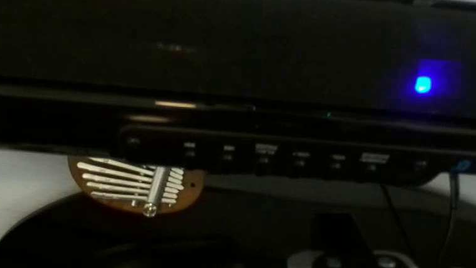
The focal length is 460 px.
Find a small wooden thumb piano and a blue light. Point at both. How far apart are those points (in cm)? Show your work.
Small wooden thumb piano: at (133, 185), depth ≈ 22.8 cm
Blue light: at (422, 85), depth ≈ 16.1 cm
Gap across the image ≈ 12.4 cm
Depth gap = 22.8 - 16.1 = 6.7 cm
Straight-line distance = √(gap across the image² + depth gap²) = √(12.4² + 6.7²) = 14.1 cm
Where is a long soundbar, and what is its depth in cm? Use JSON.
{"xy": [39, 28], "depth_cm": 15.2}
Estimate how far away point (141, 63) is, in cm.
15.2
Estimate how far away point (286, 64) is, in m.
0.16
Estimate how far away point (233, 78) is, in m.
0.15
